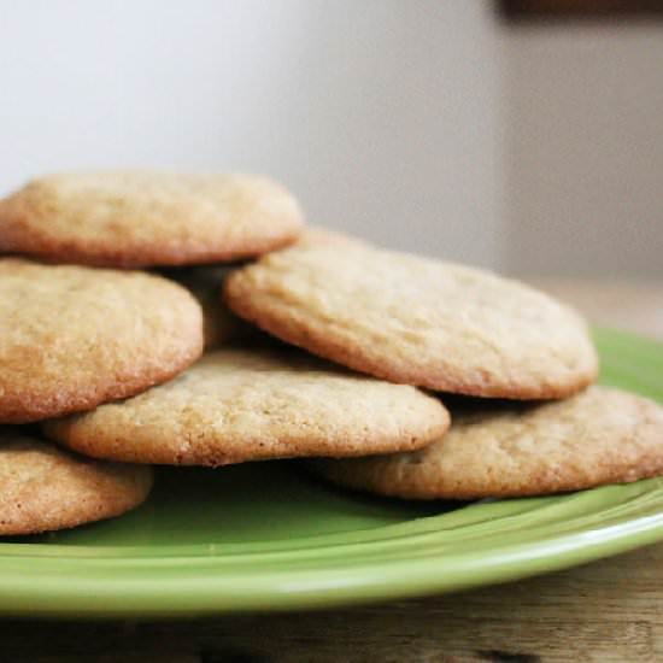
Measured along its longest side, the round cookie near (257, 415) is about 7.3 cm.
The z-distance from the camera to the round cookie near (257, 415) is 29.2 cm.
